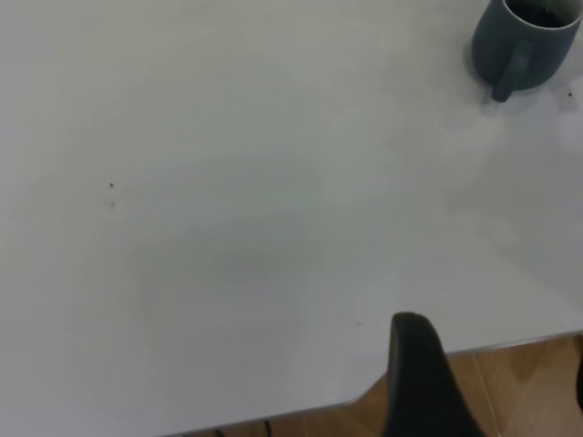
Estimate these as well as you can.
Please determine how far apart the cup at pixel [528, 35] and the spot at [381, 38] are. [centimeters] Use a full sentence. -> The segment joining the cup at pixel [528, 35] and the spot at [381, 38] has a length of 16.1 centimetres.
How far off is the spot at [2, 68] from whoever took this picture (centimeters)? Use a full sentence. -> Looking through the camera, the spot at [2, 68] is about 59.5 centimetres away.
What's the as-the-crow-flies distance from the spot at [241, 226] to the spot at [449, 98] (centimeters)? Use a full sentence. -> The distance separating the spot at [241, 226] and the spot at [449, 98] is roughly 26.0 centimetres.
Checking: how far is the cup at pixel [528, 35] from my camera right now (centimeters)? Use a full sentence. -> The depth of the cup at pixel [528, 35] is 52.2 centimetres.
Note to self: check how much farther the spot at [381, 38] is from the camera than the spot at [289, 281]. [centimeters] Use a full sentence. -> Along the viewing axis, the spot at [381, 38] lies beyond the spot at [289, 281] by 12.0 centimetres.
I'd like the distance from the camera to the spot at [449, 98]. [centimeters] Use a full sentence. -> Looking through the camera, the spot at [449, 98] is about 59.0 centimetres away.
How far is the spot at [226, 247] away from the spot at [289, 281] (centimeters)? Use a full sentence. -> Taking depth into account, the spot at [226, 247] and the spot at [289, 281] are 6.7 centimetres apart.
